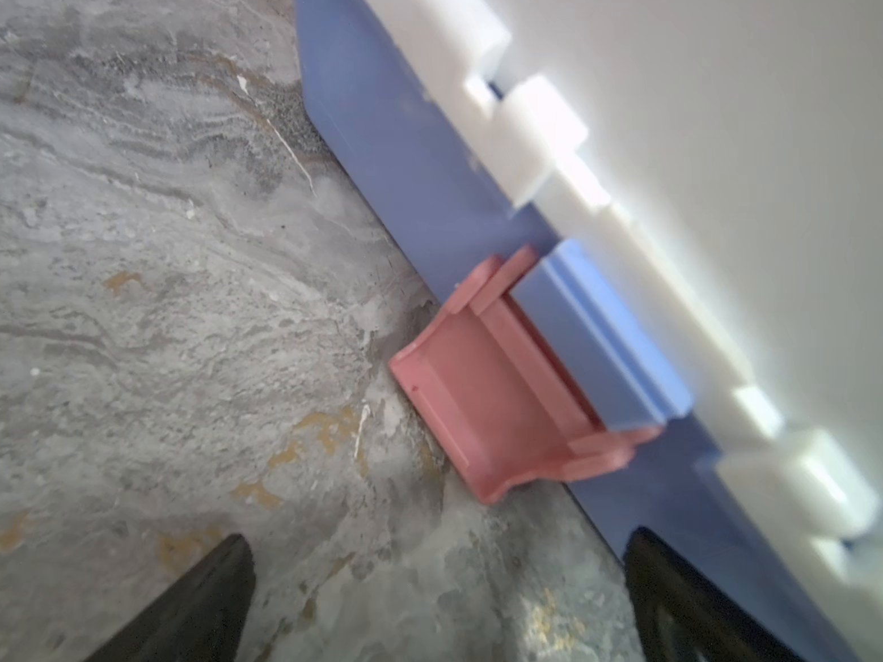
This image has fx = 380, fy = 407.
What's the along-axis gap between the gripper tips and the pink latch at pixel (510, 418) (millimeters)? Format: JSON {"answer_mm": 18}
Does the hand's line of travel pass the pink latch at a distance of 48 millimetres or less? Format: JSON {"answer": true}
